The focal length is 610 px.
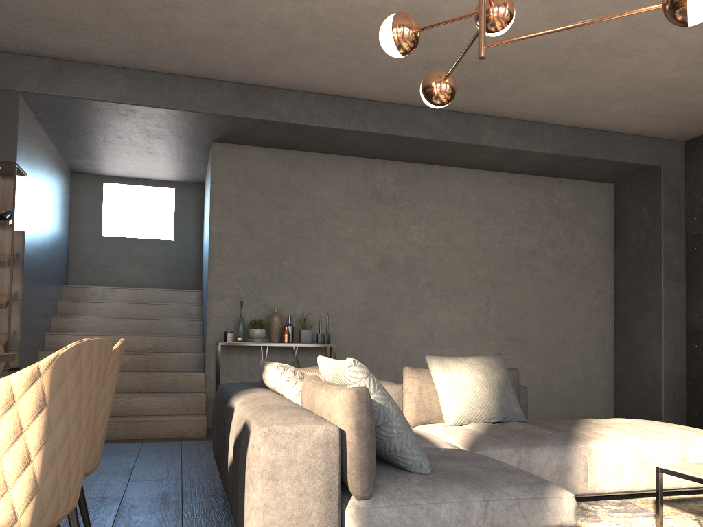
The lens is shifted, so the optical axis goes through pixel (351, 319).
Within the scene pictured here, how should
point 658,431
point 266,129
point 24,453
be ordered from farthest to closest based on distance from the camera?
point 266,129 > point 658,431 > point 24,453

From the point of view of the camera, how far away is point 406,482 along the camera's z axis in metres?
2.04

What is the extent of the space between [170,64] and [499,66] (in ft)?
8.67

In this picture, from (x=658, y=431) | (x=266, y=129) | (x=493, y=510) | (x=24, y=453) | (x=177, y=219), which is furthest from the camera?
(x=177, y=219)

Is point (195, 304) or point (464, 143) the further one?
point (195, 304)

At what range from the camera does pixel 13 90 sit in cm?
473

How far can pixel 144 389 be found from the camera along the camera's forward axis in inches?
220

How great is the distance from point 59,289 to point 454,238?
14.1 ft

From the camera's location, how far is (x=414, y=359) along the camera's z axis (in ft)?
20.9

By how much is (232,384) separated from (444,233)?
375cm

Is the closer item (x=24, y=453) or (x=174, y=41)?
(x=24, y=453)

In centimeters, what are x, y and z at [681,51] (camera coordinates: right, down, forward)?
(247, -200, 454)

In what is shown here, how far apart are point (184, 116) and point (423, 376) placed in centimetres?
319

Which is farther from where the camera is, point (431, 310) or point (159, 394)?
point (431, 310)

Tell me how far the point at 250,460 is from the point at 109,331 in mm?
4973

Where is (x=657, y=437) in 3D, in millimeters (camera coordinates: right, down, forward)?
(1662, 644, 3295)

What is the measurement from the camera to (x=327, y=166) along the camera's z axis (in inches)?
243

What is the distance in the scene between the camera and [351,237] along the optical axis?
6.22m

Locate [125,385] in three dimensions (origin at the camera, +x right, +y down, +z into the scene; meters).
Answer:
(-2.07, 0.61, 5.55)

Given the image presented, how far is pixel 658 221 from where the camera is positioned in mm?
6439

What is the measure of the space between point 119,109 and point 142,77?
1.08 ft

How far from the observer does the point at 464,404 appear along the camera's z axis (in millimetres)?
3520

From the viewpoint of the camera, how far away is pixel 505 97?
5439 millimetres
